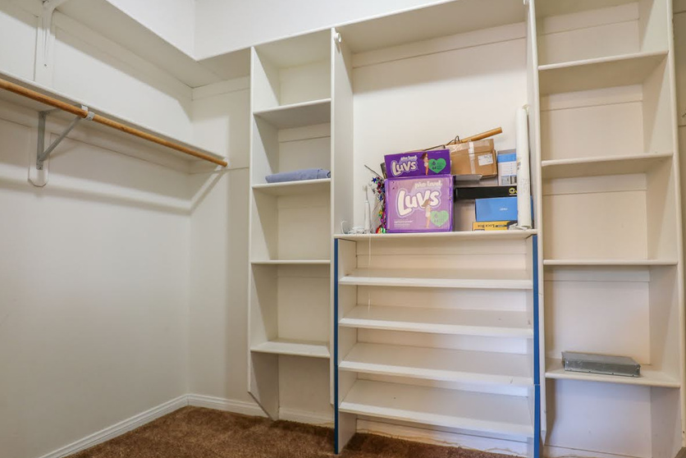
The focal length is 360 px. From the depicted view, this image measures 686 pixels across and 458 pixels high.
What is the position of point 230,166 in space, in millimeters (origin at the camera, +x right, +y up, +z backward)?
(-750, 417, -2406)

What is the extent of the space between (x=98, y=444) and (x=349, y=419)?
1322 mm

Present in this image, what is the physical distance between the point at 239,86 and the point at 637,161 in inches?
88.8

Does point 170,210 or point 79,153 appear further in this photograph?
point 170,210

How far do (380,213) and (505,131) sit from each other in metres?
0.76

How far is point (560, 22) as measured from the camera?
178 cm

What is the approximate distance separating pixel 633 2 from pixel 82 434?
342 centimetres

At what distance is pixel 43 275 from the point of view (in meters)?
1.68

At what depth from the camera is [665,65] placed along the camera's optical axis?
1457 millimetres

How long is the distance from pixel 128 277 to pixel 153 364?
22.5 inches

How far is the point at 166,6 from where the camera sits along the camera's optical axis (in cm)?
209

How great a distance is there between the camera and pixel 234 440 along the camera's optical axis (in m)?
1.90

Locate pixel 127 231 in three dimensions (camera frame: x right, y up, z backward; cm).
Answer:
(-126, -2, -209)

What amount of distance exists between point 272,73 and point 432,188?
4.24 ft

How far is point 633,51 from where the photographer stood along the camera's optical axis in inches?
66.4

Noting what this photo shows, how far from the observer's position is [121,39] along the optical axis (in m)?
2.06

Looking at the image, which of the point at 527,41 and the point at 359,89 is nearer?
the point at 527,41

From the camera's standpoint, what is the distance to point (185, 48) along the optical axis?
220cm

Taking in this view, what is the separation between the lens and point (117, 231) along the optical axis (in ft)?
6.67

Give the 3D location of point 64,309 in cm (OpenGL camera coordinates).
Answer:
(-138, -40, -175)
